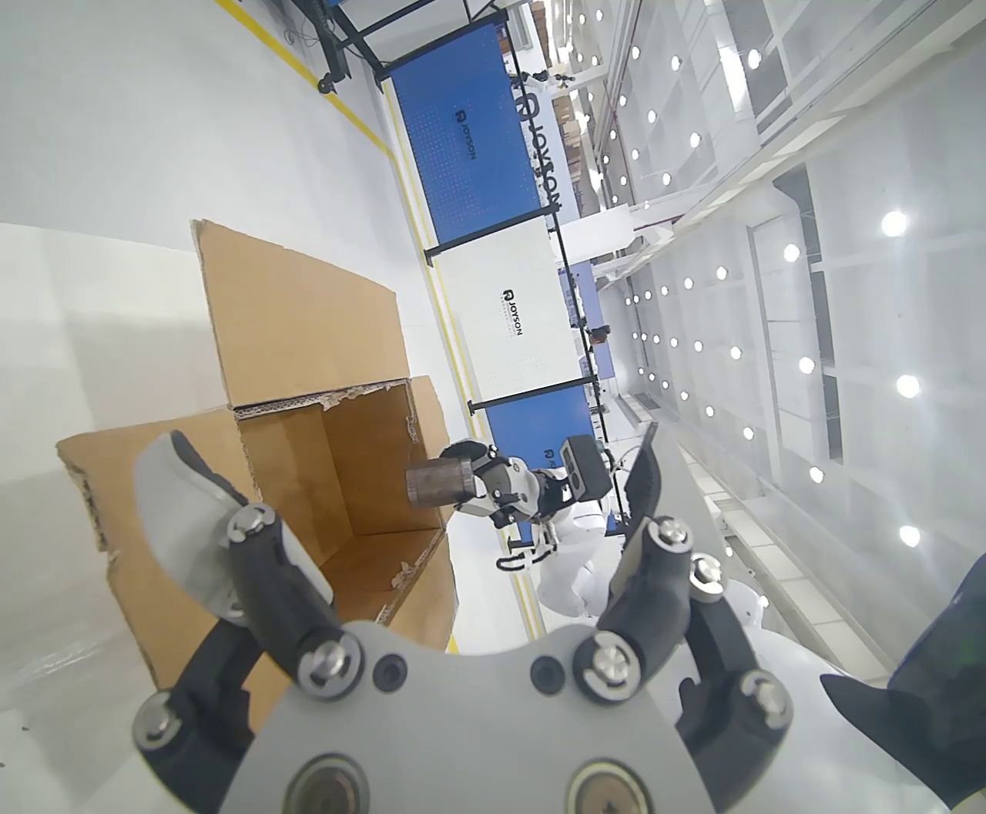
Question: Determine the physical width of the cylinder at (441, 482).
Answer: 5.0 cm

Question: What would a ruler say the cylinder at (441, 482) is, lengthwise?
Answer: 7.0 cm

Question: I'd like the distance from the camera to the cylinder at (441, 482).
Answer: 37.6 cm

